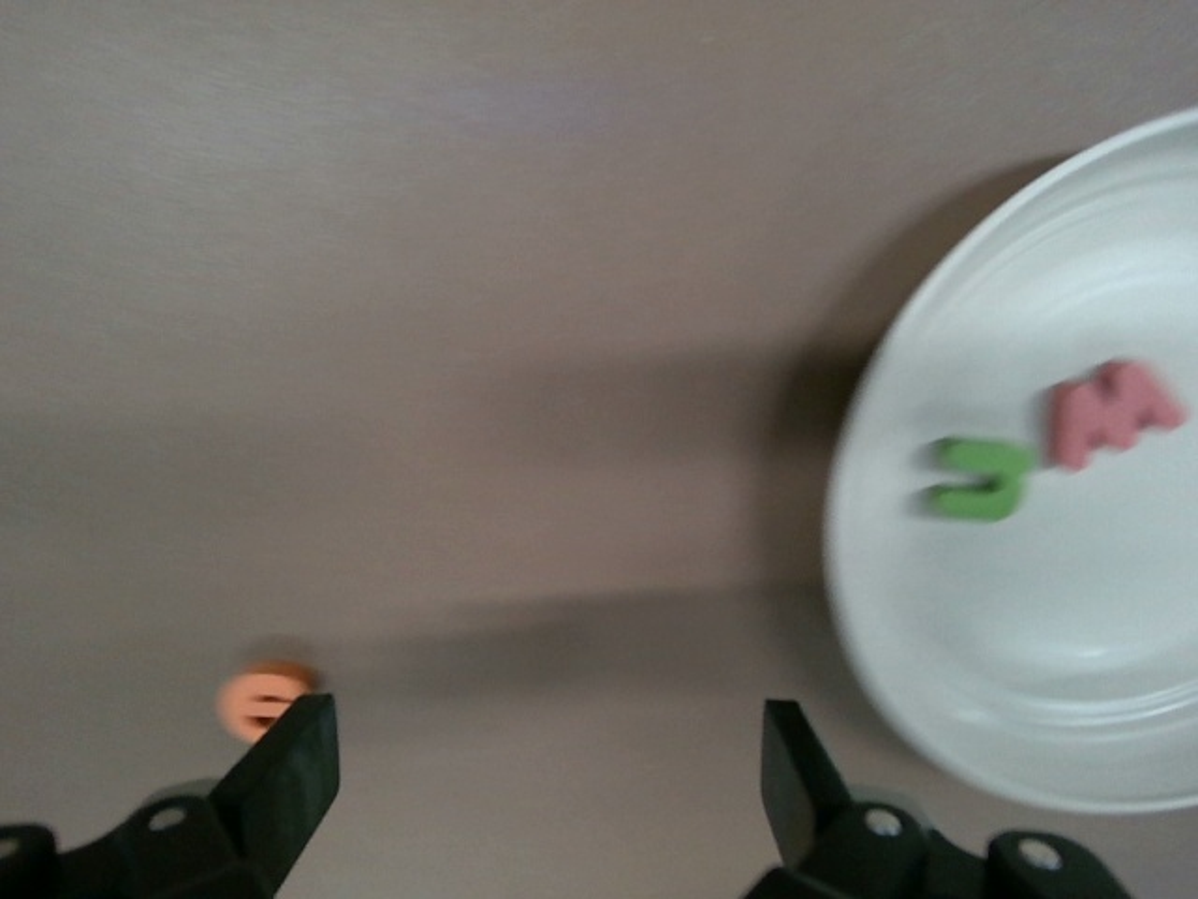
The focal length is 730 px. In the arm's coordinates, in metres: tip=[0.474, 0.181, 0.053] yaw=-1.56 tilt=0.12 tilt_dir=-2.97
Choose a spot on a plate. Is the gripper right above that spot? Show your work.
Plate: at (1024, 641)
Going straight down, the gripper lands at: (562, 600)
Offset right in the image: about 0.145 m
Offset up in the image: about -0.016 m
Image right, in the arm's axes = (cos(yaw), sin(yaw)) = (cos(-1.56), sin(-1.56)) = (0.011, -1.000)
Image up, in the arm's axes = (-sin(yaw), cos(yaw)) = (1.000, 0.011)
Move = offset right * image right + offset up * image up = 0.145 * (0.011, -1.000) + (-0.016) * (1.000, 0.011) = (-0.014, -0.145) m
Target = tip + move = (0.474, 0.181) + (-0.014, -0.145) = (0.460, 0.036) m
Distance to move = sqrt((-0.014)^2 + (-0.145)^2) = 0.146 m
Lined up (within 0.02 m)? 0.146 >= 0.02, so no
